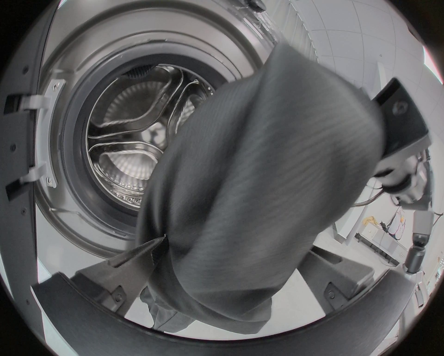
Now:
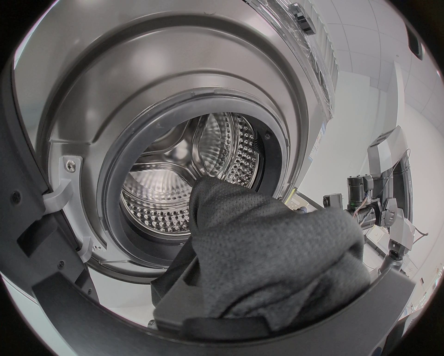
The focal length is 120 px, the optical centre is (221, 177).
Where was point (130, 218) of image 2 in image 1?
[90, 170]
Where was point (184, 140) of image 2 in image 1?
[162, 124]
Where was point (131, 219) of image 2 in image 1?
[92, 172]
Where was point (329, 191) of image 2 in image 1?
hidden
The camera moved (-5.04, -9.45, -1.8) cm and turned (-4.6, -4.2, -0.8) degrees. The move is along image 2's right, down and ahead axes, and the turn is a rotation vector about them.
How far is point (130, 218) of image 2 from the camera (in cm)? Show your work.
In image 1: (90, 170)
Lens distortion: too large to triangulate
Depth by eye ≈ 16.5 cm
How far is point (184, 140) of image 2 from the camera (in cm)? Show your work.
In image 1: (162, 124)
Lens distortion: too large to triangulate
Depth by eye ≈ 36.9 cm
